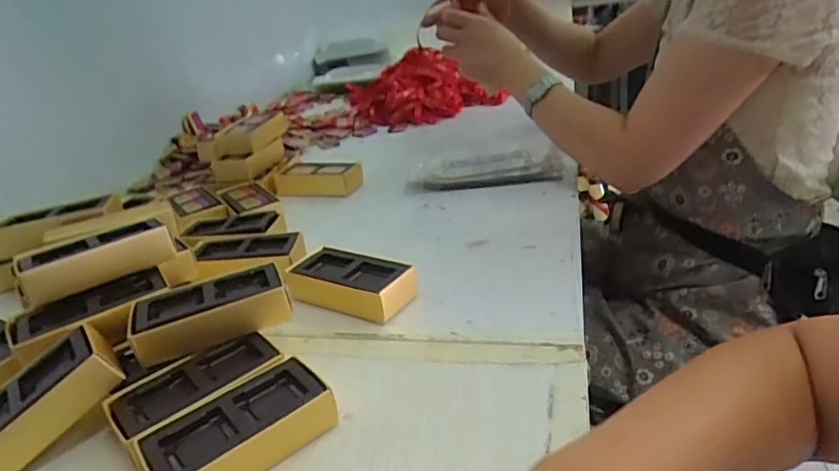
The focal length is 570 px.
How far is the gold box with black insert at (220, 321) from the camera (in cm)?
45.4
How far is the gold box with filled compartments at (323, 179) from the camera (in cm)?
83.5
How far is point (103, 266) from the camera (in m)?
0.48
